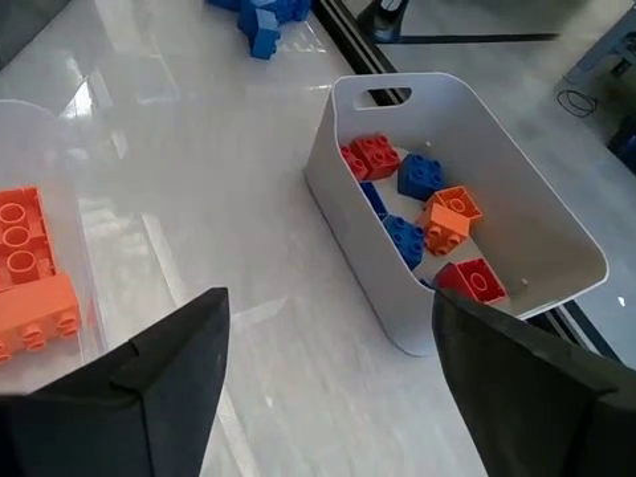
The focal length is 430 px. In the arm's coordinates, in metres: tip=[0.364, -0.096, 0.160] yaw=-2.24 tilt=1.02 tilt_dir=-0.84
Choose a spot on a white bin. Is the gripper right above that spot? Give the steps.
White bin: pixel (461, 199)
Spot straight below the gripper: (227, 439)
Offset right in the image ~ 0.174 m
Offset up in the image ~ 0.188 m
Image right, in the arm's axes = (cos(yaw), sin(yaw)) = (cos(-2.24), sin(-2.24)) = (-0.620, -0.784)
Image up, in the arm's axes = (-sin(yaw), cos(yaw)) = (0.784, -0.620)
Move = offset right * image right + offset up * image up = 0.174 * (-0.620, -0.784) + 0.188 * (0.784, -0.620) = (0.040, -0.253) m
New position = tip + move = (0.364, -0.096) + (0.040, -0.253) = (0.404, -0.349) m
Length of the move = sqrt(0.040**2 + (-0.253)**2) = 0.256 m
Lined up (within 0.02 m)? 0.256 >= 0.02, so no
